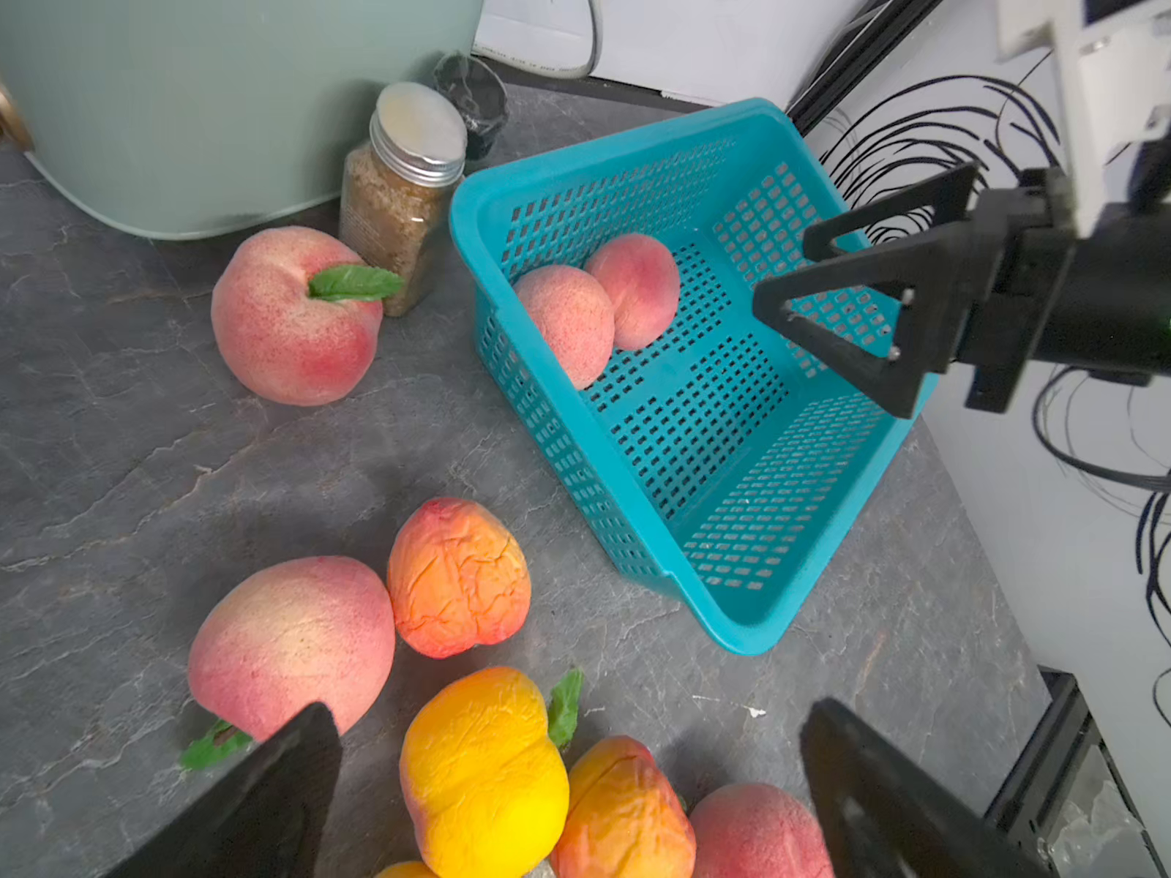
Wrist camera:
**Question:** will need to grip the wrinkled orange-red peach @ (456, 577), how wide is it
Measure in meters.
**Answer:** 0.065 meters

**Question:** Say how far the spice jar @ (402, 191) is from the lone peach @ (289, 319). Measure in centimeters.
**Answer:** 7.7 centimeters

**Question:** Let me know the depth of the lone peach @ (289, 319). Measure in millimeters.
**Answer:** 216 millimeters

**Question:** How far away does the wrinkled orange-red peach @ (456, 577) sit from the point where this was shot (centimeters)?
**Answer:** 22.3 centimeters

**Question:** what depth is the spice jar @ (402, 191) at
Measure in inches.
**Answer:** 9.2 inches

